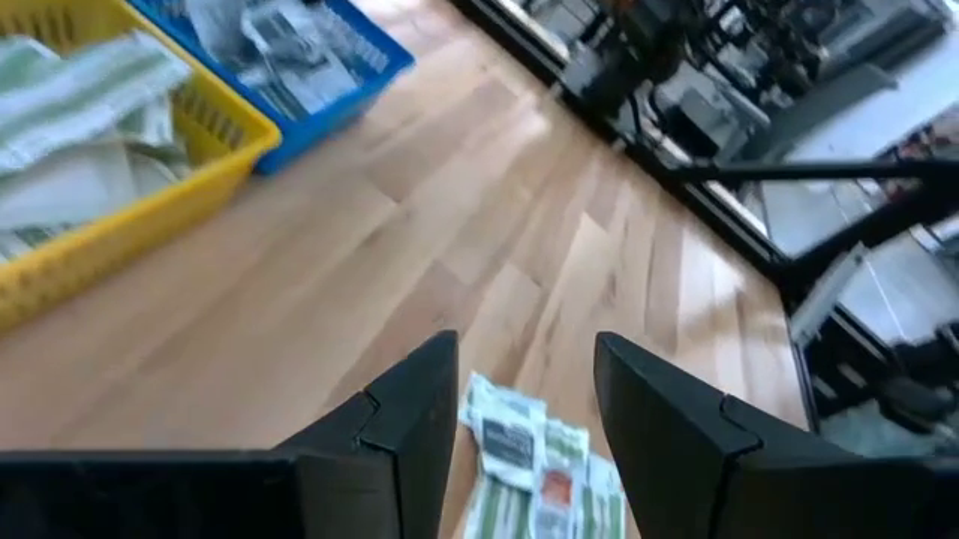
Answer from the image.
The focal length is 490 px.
Q1. The yellow bin @ (228, 132) is the target. How far do I shift sideways and vertically to align?
a: right: 13.9 centimetres, then up: 3.9 centimetres
b: right: 13.9 centimetres, then down: 3.9 centimetres
c: left: 13.9 centimetres, then down: 3.9 centimetres
d: left: 13.9 centimetres, then up: 3.9 centimetres
A1. d

Q2. The blue bin @ (307, 129) is the target. How far do I shift sideways and vertically to align?
a: left: 10.5 centimetres, then down: 3.9 centimetres
b: right: 10.5 centimetres, then up: 3.9 centimetres
c: right: 10.5 centimetres, then down: 3.9 centimetres
d: left: 10.5 centimetres, then up: 3.9 centimetres
A2. d

Q3. How deep is the yellow bin @ (228, 132) relative to the fingertips, in the gripper's pointing direction?
a: 15.5 centimetres
b: 29.1 centimetres
A3. a

Q4. Along the direction of approach, how far does the blue bin @ (307, 129) lie ahead of the tips?
a: 17.5 centimetres
b: 11.7 centimetres
A4. a

